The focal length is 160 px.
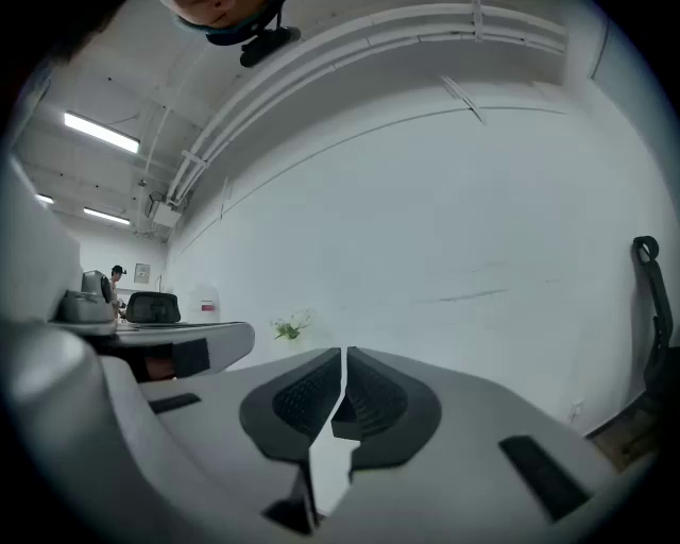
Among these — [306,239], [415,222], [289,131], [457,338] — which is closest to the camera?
[457,338]

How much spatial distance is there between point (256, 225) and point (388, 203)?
36.71 inches

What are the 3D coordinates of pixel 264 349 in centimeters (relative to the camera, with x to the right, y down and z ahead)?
(-49.2, 48.5, 90.2)

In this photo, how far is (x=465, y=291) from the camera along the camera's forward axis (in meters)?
0.513

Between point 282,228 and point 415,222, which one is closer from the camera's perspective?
point 415,222

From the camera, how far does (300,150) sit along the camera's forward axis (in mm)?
1010

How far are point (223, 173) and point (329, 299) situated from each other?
7.273 feet

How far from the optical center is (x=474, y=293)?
0.498 metres

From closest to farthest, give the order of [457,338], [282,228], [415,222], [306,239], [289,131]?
1. [457,338]
2. [415,222]
3. [306,239]
4. [282,228]
5. [289,131]

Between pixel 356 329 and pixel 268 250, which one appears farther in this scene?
pixel 268 250

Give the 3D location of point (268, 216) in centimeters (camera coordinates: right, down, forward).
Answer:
(-51.8, -39.4, 104.0)

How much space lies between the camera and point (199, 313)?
3.571ft

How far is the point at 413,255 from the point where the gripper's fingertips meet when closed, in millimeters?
600

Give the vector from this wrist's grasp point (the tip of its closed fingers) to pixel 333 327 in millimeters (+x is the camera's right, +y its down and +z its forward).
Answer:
(-34, 205, 617)

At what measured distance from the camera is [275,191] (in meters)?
1.047

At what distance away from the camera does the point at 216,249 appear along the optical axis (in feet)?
4.465

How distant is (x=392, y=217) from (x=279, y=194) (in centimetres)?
79.9

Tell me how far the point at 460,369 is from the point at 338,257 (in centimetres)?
70.2

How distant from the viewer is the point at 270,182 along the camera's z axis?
110.3cm

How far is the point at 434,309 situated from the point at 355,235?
18.23 inches

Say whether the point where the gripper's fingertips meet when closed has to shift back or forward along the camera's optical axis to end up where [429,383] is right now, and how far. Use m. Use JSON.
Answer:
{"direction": "back", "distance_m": 0.047}

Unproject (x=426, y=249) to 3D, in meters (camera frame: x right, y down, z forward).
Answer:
(0.337, -0.092, 0.596)

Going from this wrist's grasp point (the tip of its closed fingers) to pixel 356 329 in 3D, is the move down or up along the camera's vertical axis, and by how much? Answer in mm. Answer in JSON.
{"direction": "down", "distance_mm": 198}

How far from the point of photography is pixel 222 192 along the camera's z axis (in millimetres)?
1499

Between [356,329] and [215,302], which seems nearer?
[356,329]

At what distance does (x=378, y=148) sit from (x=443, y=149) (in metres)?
0.340

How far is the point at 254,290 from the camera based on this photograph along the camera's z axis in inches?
39.35
